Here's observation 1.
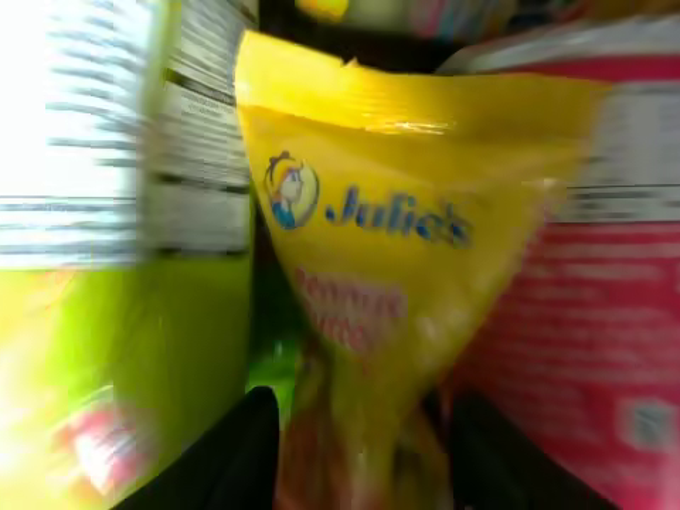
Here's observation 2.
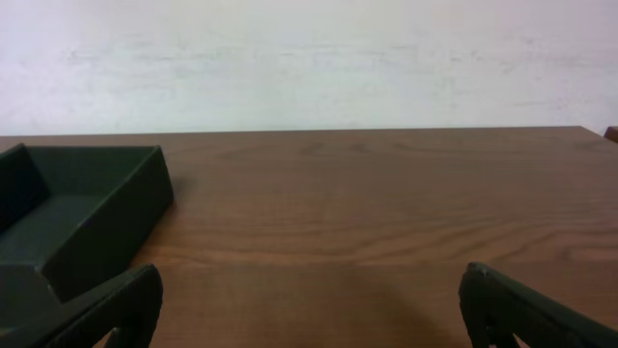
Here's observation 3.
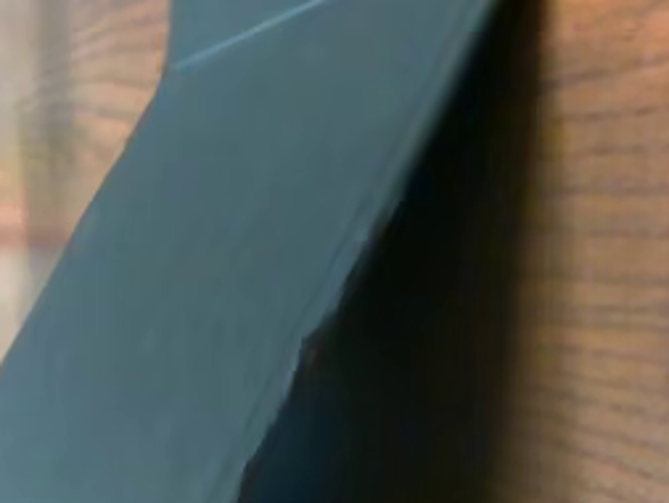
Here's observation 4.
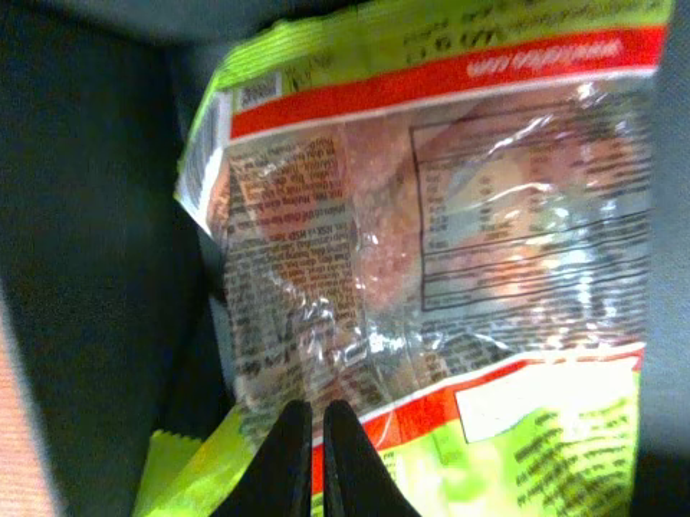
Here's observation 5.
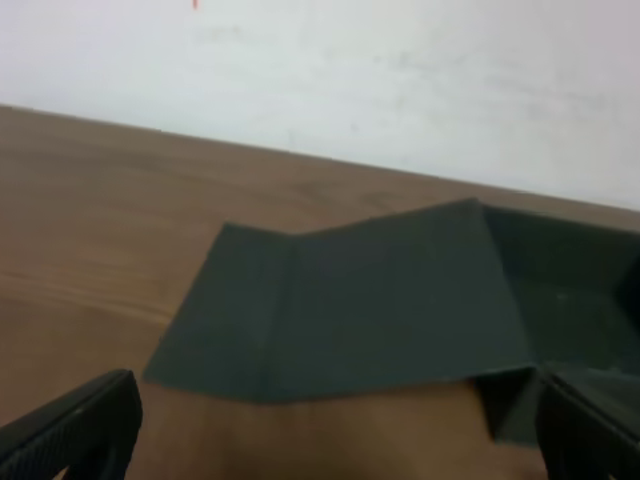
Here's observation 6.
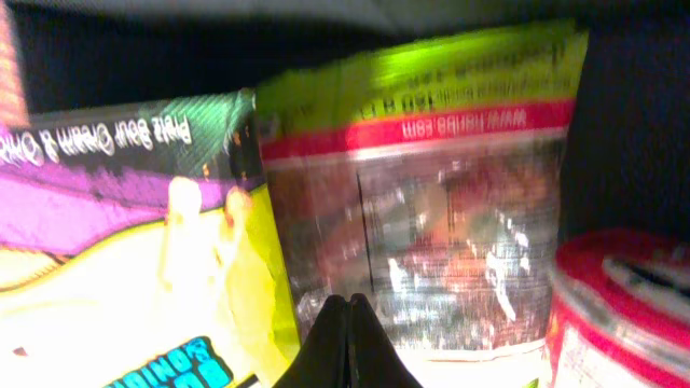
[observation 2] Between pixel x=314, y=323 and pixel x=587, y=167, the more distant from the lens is pixel x=587, y=167.
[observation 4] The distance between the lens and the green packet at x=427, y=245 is twelve centimetres.
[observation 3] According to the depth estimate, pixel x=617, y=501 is twelve centimetres from the camera.
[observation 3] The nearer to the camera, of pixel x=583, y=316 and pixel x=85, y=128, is pixel x=583, y=316.
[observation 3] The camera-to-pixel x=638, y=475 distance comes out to eleven centimetres.
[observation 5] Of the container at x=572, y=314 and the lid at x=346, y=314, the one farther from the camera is the container.
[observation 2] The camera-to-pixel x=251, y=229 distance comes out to thirty-seven centimetres.
